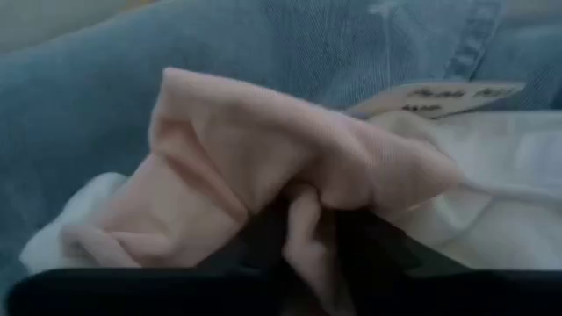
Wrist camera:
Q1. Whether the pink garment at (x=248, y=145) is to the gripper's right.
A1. no

